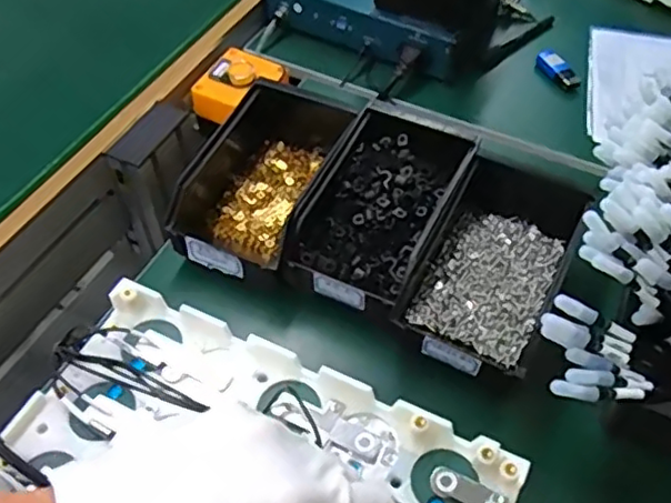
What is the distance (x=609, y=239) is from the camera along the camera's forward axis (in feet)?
1.422

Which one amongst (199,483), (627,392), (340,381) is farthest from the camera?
(627,392)

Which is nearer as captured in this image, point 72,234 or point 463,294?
point 463,294

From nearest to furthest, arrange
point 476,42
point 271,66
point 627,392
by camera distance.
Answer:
point 627,392 → point 271,66 → point 476,42

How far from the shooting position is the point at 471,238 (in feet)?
1.823

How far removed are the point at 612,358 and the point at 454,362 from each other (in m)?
0.112

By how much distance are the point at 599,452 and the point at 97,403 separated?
0.341m

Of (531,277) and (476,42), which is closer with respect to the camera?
(531,277)

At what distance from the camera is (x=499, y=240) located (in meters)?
0.554

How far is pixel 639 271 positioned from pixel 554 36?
0.460 meters

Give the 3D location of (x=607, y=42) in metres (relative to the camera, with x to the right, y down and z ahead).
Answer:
(0.315, -0.242, 0.782)

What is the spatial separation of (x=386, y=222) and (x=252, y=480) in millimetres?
359

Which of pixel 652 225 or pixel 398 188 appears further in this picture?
pixel 398 188

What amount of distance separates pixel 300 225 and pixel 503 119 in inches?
11.98

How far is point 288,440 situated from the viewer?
9.24 inches

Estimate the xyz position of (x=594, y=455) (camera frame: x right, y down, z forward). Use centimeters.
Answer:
(18.3, 14.5, 47.7)

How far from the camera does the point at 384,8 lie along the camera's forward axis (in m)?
0.715

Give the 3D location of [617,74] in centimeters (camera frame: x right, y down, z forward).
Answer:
(31.1, -19.5, 74.3)

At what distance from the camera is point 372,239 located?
0.561 m

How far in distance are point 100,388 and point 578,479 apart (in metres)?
0.333

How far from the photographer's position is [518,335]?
493 mm

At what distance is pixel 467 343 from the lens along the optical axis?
1.619ft

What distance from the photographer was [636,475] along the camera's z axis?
1.515ft
